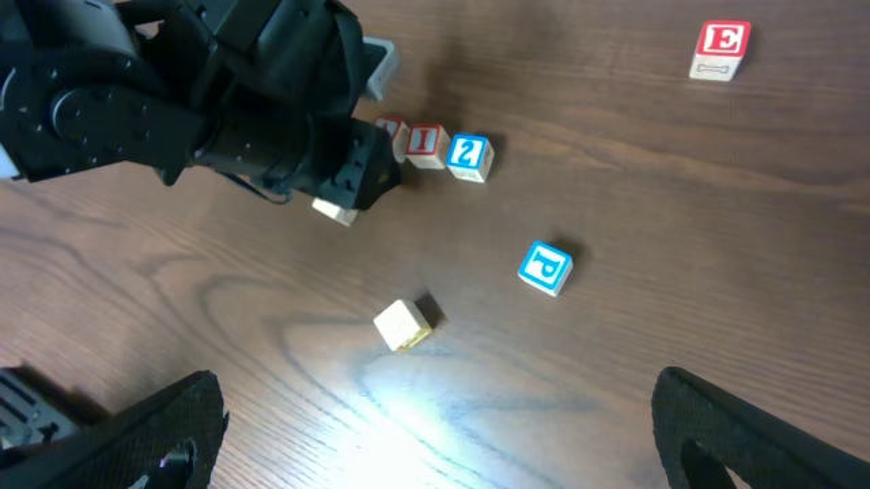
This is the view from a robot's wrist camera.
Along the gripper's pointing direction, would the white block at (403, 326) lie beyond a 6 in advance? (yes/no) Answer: Yes
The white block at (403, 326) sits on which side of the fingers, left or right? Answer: Left
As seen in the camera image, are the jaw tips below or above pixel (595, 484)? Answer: Above
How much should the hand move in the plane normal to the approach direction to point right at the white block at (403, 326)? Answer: 0.9 in left, 5.3 in down
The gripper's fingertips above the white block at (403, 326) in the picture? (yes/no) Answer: No
